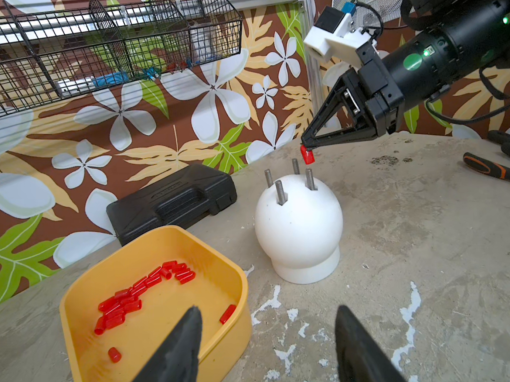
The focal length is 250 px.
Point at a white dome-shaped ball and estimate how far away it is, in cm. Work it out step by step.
Position in the image: (298, 227)
Edges: (298, 175), (298, 283)
Size in the image = 283 - 175 = 108 px
True size ~ 13.1 cm
Distance = focal length * true size / size in the image = 250 * 13.1 / 108 = 30.3 cm
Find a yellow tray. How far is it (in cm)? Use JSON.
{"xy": [217, 289], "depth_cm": 34.1}
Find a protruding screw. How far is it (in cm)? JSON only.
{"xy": [278, 183], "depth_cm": 29.4}
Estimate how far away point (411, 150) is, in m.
0.562
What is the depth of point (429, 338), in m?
0.238
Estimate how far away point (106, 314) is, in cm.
34.4
